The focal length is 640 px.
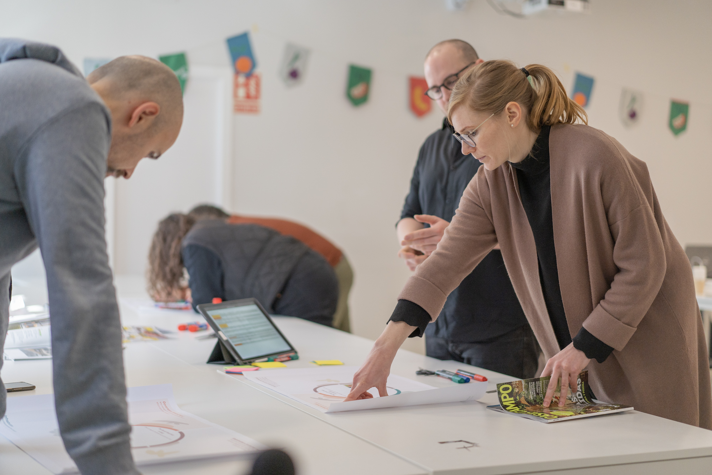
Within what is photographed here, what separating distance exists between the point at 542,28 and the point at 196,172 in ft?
8.77

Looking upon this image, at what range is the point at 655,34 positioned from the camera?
5031mm

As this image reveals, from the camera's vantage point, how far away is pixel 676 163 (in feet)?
17.3

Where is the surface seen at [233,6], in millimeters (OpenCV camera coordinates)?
(-741, -1396, 3881)

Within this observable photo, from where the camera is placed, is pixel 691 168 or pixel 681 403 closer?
pixel 681 403

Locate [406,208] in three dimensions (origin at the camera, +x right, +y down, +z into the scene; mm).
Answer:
(177, -101, 2260)

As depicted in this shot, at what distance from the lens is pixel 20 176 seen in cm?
71

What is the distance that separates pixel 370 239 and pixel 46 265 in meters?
3.62

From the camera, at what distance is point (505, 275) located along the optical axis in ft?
6.28

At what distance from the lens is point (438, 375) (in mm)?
1551

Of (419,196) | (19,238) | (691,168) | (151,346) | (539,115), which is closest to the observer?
(19,238)

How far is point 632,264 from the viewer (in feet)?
4.02

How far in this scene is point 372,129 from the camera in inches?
167

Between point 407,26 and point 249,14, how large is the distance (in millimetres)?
1049

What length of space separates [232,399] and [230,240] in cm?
117

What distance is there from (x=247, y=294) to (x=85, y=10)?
2.23m

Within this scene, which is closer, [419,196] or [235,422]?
[235,422]

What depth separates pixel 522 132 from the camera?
1.35 metres

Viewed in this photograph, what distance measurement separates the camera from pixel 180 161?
12.7 ft

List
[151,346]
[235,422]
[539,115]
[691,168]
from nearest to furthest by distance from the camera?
[235,422], [539,115], [151,346], [691,168]

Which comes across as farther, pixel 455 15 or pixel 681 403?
pixel 455 15

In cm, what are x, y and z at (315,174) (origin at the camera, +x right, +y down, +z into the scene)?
(-26, -41, 414)

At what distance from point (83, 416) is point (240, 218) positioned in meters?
2.51
